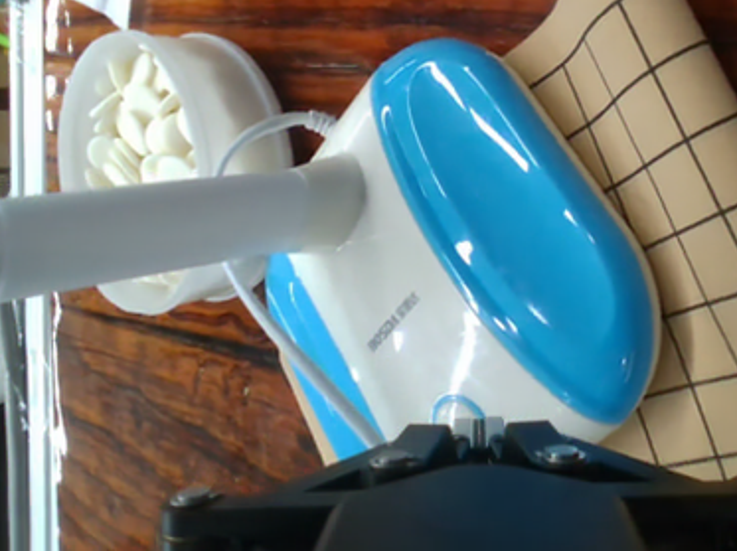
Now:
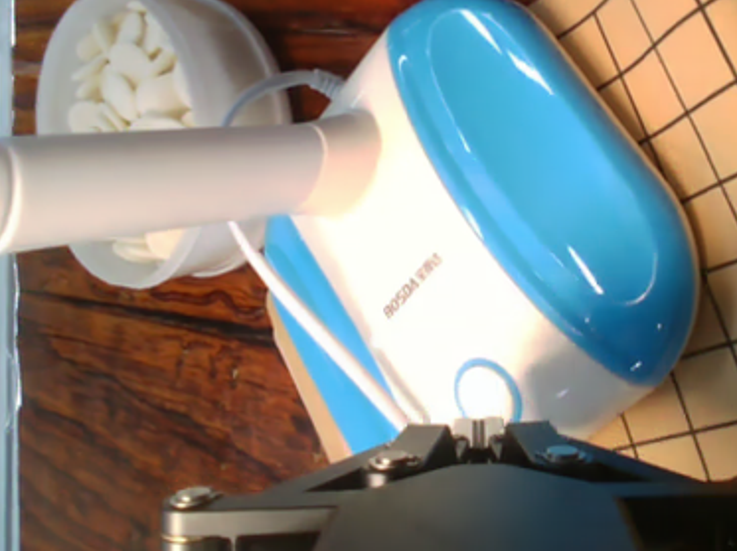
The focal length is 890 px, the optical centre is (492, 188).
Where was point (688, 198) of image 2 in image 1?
[650, 245]
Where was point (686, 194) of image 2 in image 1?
[648, 241]
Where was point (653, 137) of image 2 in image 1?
[617, 185]
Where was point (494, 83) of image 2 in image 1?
[468, 133]
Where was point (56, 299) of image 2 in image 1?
[86, 314]
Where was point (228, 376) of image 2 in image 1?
[239, 393]
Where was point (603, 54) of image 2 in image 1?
[572, 104]
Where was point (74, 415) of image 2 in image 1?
[103, 424]
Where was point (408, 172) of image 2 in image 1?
[390, 215]
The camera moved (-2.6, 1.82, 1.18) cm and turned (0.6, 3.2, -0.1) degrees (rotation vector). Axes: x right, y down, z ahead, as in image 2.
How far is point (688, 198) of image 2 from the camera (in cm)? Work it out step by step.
Same point in image 1: (650, 245)
Lens distortion: small
With the camera's turn undone = (650, 245) rotated by (-0.6, -3.2, 0.1) degrees = (599, 254)
Shift in x = 599 − 688 = -89 px
Pixels from centre = 599 − 492 = 107 px
Depth = (focal length × move right − pixels from centre × move ahead) / shift = (890 × (-2.6) − 107 × 1.18) / (-89) = (-2314 − 126.26) / (-89) = -2440.26 / (-89) = 27.4 cm
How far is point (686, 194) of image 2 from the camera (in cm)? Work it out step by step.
Same point in image 1: (648, 241)
Lens distortion: small
With the camera's turn undone = (648, 241) rotated by (-0.6, -3.2, 0.1) degrees = (597, 250)
Shift in x = 597 − 686 = -89 px
Pixels from centre = 597 − 492 = 105 px
Depth = (focal length × move right − pixels from centre × move ahead) / shift = (890 × (-2.6) − 105 × 1.18) / (-89) = (-2314 − 123.9) / (-89) = -2437.9 / (-89) = 27.4 cm
